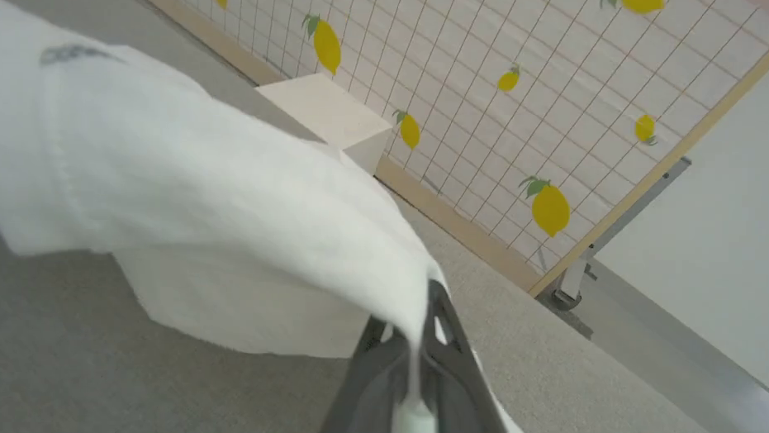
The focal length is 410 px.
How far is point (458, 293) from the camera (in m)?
0.320
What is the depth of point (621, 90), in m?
0.638
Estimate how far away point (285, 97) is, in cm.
82.2
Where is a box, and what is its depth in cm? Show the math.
Position in the image: (332, 112)
Opposite edges: (288, 80), (382, 151)
Apparent span = √((382 - 288)² + (151 - 80)²) = 118 px
Physical span ≈ 25.0 cm
Distance = focal length · physical span / apparent span = 410 · 25.0 / 118 = 86.9 cm
